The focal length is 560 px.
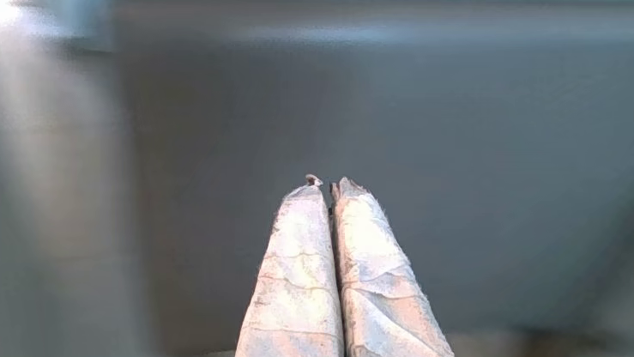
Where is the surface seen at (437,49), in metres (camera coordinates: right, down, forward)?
(0.061, -0.065, 0.301)

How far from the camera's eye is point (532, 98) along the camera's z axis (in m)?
0.33

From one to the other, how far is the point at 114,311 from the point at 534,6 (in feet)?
3.37

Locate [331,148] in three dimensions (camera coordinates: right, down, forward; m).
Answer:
(0.008, -0.016, 0.322)

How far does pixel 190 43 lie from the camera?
0.900ft

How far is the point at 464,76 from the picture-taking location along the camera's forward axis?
0.31 meters

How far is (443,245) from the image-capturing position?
0.38m

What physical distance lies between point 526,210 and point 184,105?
0.23m

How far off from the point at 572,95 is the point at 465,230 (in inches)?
4.09

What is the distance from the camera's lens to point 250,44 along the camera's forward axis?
0.920 ft

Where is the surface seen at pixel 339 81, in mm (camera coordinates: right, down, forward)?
(11, -50, 300)

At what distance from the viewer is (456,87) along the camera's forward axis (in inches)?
12.45

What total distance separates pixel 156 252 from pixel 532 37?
0.799ft

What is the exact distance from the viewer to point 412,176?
1.130 ft

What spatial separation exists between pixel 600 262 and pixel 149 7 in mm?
361

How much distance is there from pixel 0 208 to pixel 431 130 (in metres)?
0.80

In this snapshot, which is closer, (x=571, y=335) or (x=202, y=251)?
(x=202, y=251)

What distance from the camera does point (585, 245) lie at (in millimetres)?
414

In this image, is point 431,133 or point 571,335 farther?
point 571,335

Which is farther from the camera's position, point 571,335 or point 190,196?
point 571,335

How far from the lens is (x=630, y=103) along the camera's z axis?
345 mm
